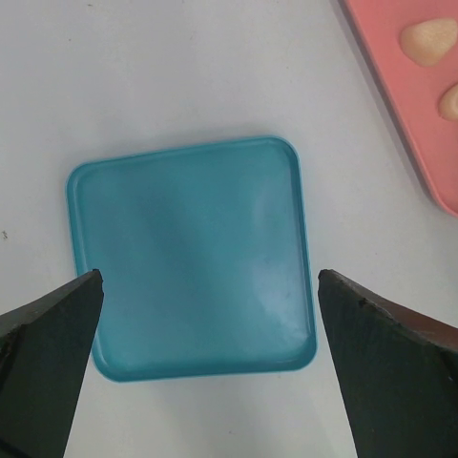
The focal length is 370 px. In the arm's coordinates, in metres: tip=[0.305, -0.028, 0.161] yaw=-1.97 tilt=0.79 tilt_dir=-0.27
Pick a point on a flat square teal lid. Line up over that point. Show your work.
Flat square teal lid: pixel (190, 258)
Going straight down, the gripper lands at: (236, 235)
Error right in the picture ≈ -0.039 m
Error up in the picture ≈ -0.019 m
Picture right, in the arm's axes = (cos(yaw), sin(yaw)) = (cos(-1.97), sin(-1.97)) = (-0.389, -0.921)
Picture up, in the arm's axes = (-sin(yaw), cos(yaw)) = (0.921, -0.389)
Move = error right * picture right + error up * picture up = -0.039 * (-0.389, -0.921) + (-0.019) * (0.921, -0.389) = (-0.002, 0.043) m
Target = tip + move = (0.305, -0.028) + (-0.002, 0.043) = (0.303, 0.015) m
Distance to move = sqrt((-0.002)^2 + 0.043^2) = 0.043 m
Already lined up (within 0.02 m)? 0.043 >= 0.02, so no
